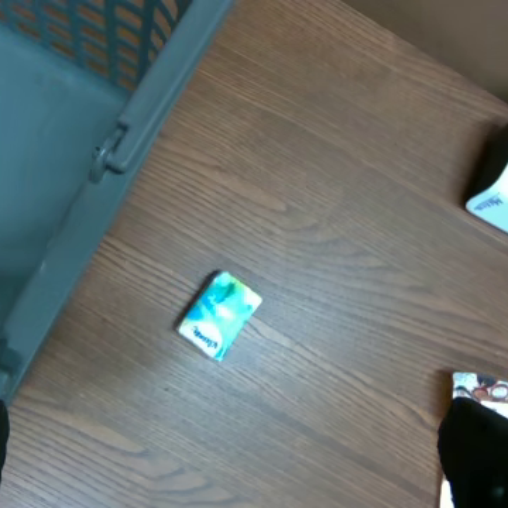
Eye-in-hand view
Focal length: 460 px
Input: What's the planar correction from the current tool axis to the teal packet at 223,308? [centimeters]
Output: right 0.5 cm / down 16.5 cm
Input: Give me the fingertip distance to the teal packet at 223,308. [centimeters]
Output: 34.0 cm
